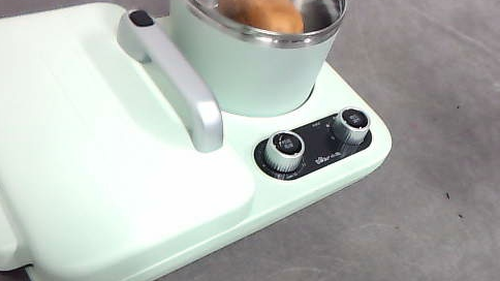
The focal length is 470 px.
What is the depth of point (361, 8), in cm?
71.4
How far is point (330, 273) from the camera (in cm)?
43.1
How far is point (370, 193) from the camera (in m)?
0.501
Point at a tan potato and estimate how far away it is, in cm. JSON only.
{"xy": [258, 3], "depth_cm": 40.7}
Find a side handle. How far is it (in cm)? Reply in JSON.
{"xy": [144, 41], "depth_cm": 36.7}
